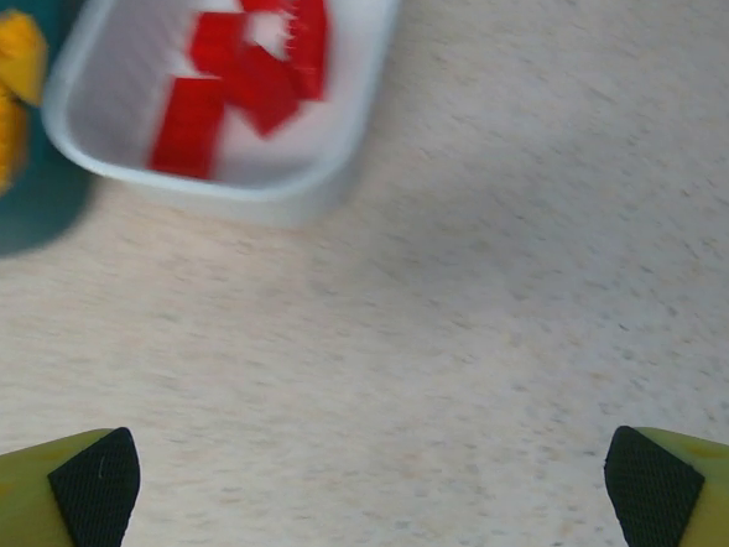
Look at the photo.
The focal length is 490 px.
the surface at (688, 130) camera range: 294 mm.
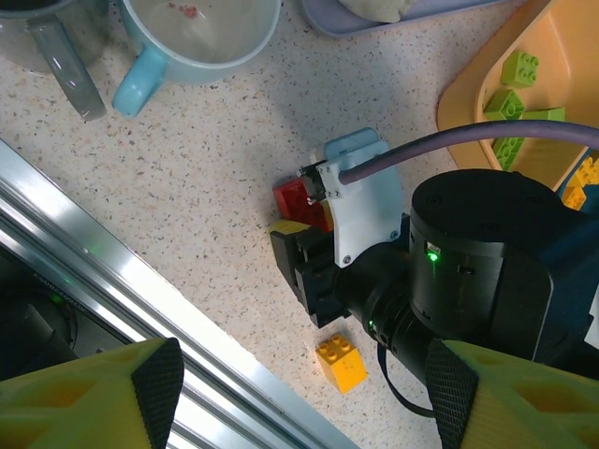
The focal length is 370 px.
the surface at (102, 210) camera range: 269 mm.
